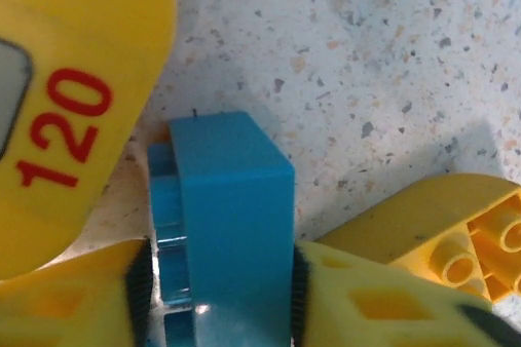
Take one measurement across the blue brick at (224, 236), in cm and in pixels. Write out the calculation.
Physical size ≈ 2.5 cm
Endpoints: (152, 236), (293, 236)
Apparent size = 293 - 152 = 141 px
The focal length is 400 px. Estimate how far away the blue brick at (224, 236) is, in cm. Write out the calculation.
Distance = focal length * physical size / apparent size = 400 * 2.5 / 141 = 7.1 cm
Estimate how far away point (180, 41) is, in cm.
8.7
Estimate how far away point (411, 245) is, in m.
0.094
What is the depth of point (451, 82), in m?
0.103
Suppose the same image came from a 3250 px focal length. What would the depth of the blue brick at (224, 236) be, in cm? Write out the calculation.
Distance = focal length * physical size / apparent size = 3250 * 2.5 / 141 = 57.6 cm
